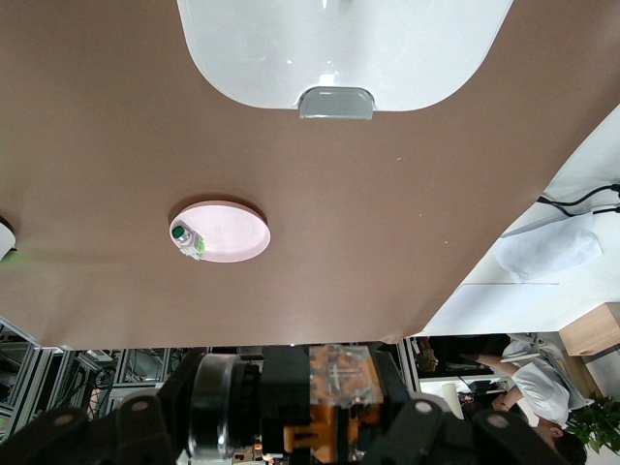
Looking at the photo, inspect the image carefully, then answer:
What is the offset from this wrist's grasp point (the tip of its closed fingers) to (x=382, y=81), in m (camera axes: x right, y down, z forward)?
(0.067, -0.190, 0.144)

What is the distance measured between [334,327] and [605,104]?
0.884 metres

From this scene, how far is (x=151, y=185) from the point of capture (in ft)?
1.991

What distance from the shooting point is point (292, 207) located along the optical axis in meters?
0.680

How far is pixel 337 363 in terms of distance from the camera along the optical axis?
0.134 meters

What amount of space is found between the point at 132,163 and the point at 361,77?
0.407m

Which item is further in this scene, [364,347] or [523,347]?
[523,347]

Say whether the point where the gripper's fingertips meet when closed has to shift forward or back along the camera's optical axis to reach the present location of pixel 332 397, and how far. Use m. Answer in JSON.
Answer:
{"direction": "back", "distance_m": 0.046}

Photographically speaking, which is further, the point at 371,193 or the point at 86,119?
the point at 371,193

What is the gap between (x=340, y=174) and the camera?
618mm

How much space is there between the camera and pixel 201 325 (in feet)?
3.589

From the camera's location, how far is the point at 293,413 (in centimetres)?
11.6

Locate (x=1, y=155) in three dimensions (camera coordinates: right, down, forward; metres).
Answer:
(-0.448, -0.117, 0.535)

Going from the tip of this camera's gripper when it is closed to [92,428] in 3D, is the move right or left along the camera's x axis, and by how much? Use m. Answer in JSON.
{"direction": "left", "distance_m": 0.053}

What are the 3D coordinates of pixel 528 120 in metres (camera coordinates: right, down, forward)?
(0.318, -0.172, 0.550)

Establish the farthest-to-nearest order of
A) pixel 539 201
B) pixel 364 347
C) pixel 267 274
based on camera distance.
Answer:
1. pixel 267 274
2. pixel 539 201
3. pixel 364 347

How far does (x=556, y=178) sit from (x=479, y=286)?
426mm

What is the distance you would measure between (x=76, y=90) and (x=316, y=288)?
0.653 meters

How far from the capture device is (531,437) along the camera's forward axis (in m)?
0.098

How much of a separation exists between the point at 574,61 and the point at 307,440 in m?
0.570

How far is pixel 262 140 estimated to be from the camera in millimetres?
546

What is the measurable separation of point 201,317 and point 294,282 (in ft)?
1.039

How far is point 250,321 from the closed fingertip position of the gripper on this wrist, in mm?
967

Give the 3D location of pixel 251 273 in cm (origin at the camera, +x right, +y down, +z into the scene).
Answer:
(-14.2, 8.5, 86.6)

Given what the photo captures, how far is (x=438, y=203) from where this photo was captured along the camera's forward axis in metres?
0.699

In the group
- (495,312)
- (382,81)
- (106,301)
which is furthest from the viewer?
(495,312)
